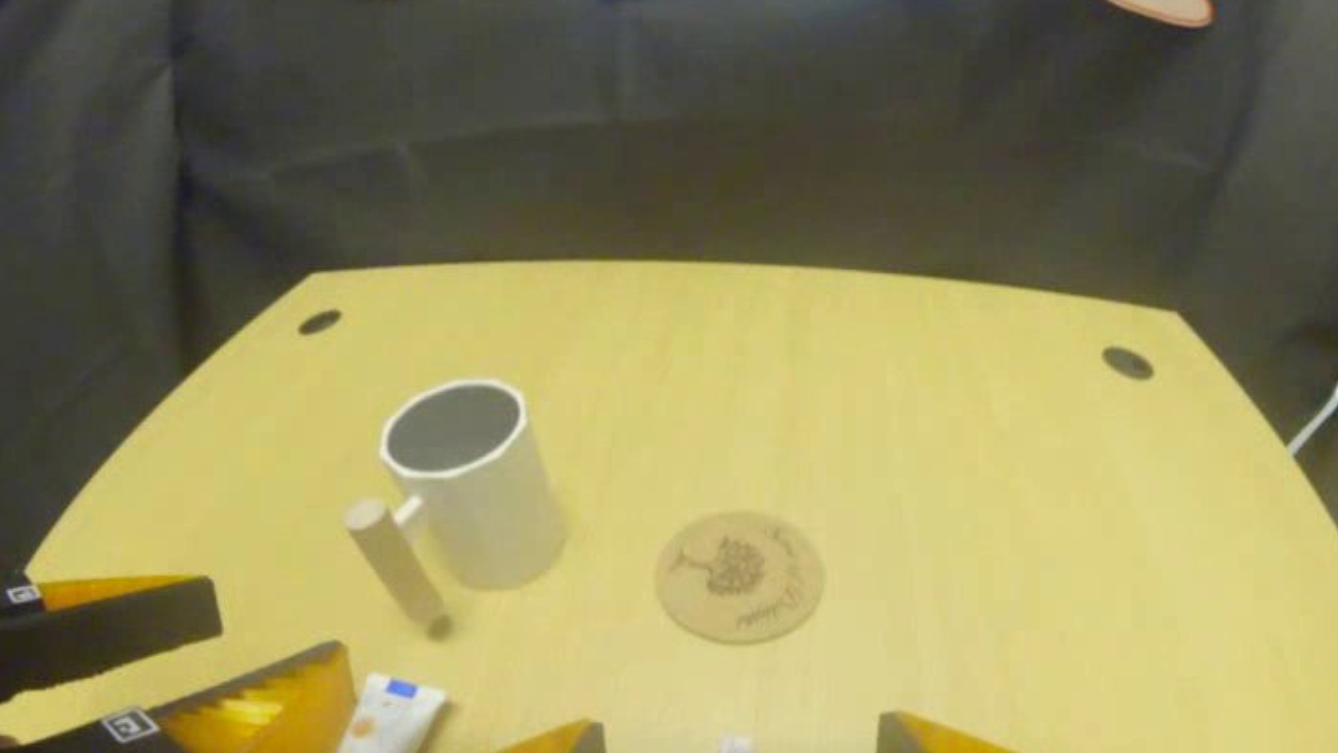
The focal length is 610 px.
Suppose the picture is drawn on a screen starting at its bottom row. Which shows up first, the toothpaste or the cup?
the toothpaste
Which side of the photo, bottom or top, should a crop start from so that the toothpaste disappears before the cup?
bottom
